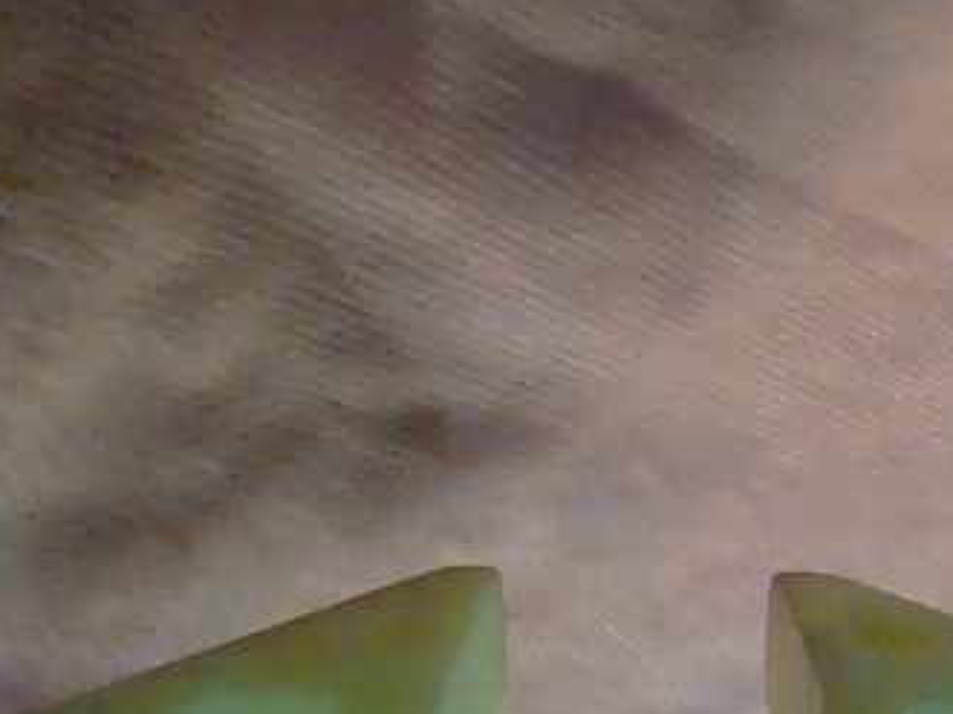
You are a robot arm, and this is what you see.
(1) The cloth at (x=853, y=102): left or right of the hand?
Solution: Right.
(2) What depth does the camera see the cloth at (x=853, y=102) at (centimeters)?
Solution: 10.1 centimeters.
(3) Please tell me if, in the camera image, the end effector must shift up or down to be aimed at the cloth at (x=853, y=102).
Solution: Up.
